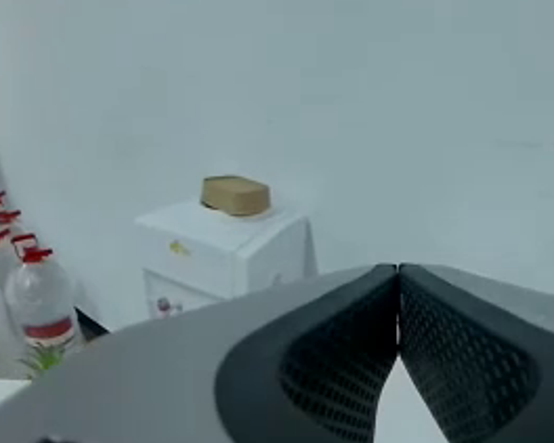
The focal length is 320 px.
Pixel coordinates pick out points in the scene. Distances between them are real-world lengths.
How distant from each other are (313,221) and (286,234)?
0.427 ft

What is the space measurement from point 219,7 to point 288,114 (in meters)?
0.410

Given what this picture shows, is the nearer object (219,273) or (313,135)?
(219,273)

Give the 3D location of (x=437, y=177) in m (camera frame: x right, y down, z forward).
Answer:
(0.372, -0.088, 0.690)

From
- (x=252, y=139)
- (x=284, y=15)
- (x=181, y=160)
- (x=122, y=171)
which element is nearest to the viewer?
(x=284, y=15)

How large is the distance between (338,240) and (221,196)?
0.321 m

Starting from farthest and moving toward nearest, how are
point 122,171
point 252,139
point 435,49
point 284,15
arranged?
point 122,171 → point 252,139 → point 284,15 → point 435,49

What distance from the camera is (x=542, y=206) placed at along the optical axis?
1.938 ft

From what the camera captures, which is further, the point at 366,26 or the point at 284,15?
the point at 284,15

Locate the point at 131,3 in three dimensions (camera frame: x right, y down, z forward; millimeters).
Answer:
(-602, -727, 1029)

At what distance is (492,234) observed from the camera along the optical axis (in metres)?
0.670

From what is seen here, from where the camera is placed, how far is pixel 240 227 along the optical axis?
2.341 ft

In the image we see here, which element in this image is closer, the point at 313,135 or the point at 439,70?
the point at 439,70

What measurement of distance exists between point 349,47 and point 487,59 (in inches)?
13.83

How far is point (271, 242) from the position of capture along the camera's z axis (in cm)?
71.7

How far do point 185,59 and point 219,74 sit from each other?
14.8 centimetres

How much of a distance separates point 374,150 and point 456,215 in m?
0.260

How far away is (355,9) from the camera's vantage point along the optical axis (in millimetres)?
656

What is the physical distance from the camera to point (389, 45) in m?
0.644

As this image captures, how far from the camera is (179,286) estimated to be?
738 millimetres

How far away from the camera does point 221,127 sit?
94.2 centimetres

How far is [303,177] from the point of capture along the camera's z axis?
0.858m

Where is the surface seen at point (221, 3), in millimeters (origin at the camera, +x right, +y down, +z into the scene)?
(-212, -620, 839)
